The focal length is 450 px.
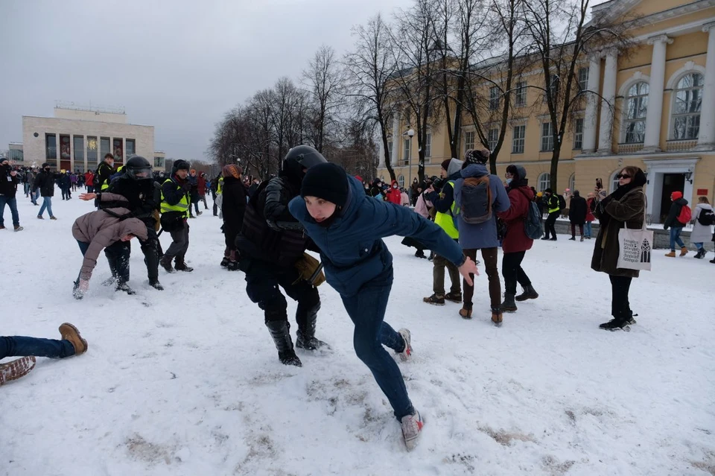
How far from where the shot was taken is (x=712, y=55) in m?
25.0

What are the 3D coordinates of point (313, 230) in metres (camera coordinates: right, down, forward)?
(-0.28, -0.05, 2.83)

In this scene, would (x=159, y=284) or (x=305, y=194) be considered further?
(x=159, y=284)

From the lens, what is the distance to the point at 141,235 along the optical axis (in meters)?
5.94

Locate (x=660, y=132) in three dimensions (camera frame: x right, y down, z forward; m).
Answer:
(18.96, -6.62, 28.14)

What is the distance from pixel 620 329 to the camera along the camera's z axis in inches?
208

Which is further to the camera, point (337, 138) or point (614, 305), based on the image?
point (337, 138)

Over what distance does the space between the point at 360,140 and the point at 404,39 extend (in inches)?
313

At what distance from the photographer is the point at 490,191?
5.33 metres

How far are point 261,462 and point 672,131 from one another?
33194 millimetres

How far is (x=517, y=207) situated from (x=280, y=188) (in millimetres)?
3338

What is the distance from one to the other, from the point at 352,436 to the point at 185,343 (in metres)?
2.26

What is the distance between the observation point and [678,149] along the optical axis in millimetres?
27312

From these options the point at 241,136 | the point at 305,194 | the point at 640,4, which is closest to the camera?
the point at 305,194

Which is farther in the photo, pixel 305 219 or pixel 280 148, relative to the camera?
pixel 280 148

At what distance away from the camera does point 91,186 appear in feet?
109

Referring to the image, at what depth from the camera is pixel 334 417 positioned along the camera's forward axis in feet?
10.5

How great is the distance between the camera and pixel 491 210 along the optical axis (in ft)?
17.6

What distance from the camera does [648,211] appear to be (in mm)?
28312

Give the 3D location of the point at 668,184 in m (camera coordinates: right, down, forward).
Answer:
(19.69, -3.39, 28.45)

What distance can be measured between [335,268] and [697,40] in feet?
108

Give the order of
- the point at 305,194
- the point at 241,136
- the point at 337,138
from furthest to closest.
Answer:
1. the point at 241,136
2. the point at 337,138
3. the point at 305,194

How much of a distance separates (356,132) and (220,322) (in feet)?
89.4
